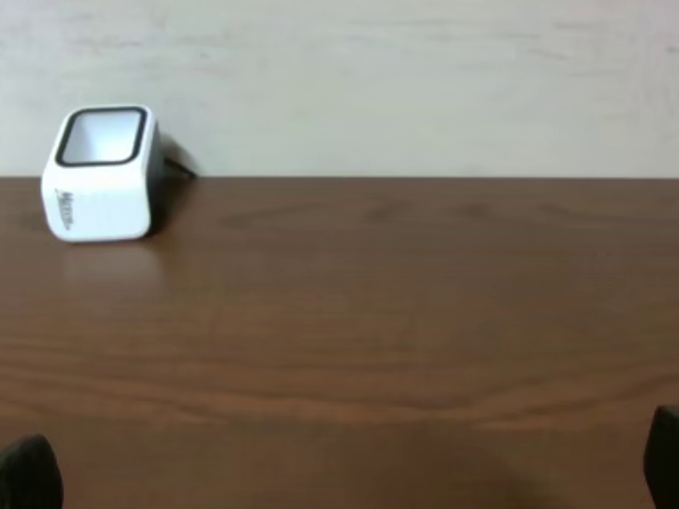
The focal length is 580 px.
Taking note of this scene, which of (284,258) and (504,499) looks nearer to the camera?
(504,499)

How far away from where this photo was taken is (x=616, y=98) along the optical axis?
1.809ft

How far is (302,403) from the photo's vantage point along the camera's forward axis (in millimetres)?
329

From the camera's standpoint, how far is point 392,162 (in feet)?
1.964

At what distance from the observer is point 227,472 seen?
0.944ft

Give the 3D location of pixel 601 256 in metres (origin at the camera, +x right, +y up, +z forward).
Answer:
(0.213, -0.002, 0.465)

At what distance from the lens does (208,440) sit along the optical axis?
30.5 centimetres

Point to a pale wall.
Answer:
(486, 54)

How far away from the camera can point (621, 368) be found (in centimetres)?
35.1

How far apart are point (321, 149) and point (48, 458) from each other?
52.6 centimetres

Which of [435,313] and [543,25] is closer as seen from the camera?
[435,313]

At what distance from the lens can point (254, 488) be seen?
0.279m

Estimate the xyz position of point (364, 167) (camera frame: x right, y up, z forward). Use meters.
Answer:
(0.026, 0.091, 0.604)

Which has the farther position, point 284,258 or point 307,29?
point 307,29

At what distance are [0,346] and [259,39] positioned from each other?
34.6 centimetres

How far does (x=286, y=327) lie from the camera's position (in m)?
0.391

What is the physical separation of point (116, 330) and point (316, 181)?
0.913 feet

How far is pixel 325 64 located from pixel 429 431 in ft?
1.227
